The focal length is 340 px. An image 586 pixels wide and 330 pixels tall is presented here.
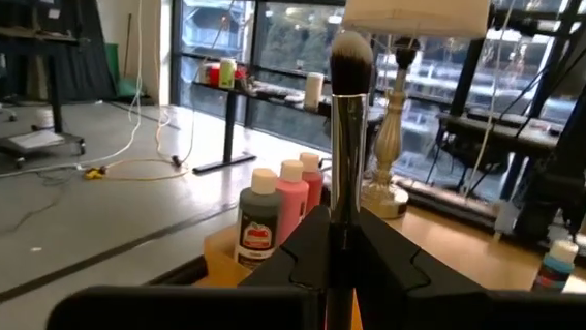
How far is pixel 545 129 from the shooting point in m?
1.074

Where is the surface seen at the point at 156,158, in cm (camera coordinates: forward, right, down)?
(306.8, -123.2, -5.6)

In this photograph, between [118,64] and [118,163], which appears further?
[118,64]

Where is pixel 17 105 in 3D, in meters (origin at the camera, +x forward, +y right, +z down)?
(3.739, -3.018, -0.657)

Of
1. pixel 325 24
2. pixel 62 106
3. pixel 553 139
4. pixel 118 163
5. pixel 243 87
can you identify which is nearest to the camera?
pixel 553 139

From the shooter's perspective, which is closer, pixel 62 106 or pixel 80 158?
pixel 80 158

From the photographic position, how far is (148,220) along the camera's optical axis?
209.7cm

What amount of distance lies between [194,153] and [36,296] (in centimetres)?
198.9

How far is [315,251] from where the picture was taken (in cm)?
7.2

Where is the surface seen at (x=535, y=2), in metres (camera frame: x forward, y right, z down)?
(2.651, 2.008, -1.342)

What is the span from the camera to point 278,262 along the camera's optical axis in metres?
0.068

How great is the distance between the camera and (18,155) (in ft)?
8.568

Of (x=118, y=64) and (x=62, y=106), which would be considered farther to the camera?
(x=118, y=64)

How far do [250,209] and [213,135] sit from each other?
3759 mm

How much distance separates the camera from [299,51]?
12.772ft

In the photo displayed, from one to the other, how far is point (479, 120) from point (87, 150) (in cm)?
311.0

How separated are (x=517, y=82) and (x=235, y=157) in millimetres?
2721

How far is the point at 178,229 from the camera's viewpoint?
2.050 m

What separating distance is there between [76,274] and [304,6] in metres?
3.329

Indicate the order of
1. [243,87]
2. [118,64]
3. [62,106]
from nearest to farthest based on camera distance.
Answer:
[243,87] < [62,106] < [118,64]

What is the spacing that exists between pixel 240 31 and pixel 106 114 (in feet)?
6.353

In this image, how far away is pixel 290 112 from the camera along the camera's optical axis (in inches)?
157.52

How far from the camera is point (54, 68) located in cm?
294.5
